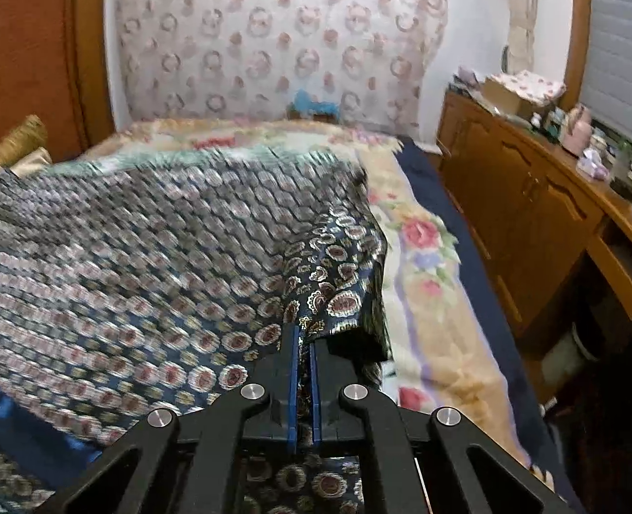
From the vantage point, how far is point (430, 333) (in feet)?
1.669

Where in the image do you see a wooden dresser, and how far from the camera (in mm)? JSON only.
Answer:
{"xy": [523, 198], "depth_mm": 1026}

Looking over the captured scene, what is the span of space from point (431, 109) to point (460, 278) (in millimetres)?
1667

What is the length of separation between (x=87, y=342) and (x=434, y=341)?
1.669 feet

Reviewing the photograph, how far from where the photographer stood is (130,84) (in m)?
1.696

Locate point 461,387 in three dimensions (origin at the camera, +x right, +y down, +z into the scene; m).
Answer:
(0.240, 0.212, 0.422)

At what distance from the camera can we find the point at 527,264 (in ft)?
3.294

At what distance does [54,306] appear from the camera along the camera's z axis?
6.24 inches

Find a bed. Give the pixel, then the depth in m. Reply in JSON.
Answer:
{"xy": [426, 261], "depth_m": 0.661}

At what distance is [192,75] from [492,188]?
6.563 feet

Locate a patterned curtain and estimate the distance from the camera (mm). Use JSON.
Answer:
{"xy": [279, 27], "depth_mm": 1522}

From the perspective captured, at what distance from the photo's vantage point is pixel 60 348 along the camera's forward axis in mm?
133

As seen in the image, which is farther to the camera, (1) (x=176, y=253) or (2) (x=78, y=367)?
(1) (x=176, y=253)

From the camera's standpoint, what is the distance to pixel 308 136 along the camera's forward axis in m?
1.233

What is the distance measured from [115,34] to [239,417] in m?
2.591

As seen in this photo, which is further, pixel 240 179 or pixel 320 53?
pixel 320 53

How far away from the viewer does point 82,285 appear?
0.176 meters

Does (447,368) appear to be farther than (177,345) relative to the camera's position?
Yes

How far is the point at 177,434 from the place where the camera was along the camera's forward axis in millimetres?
59

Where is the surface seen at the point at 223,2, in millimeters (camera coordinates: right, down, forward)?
(-575, -1655, 1367)
